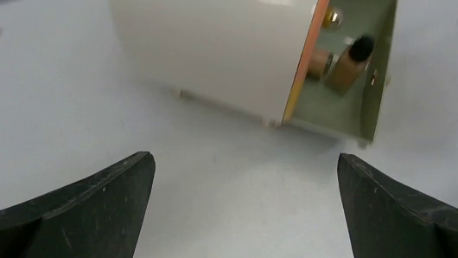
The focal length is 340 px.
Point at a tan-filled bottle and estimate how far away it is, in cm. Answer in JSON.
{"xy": [353, 61], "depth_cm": 39.5}
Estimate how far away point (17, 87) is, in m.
0.448
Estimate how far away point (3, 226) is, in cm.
6.9
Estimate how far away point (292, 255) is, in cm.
39.3
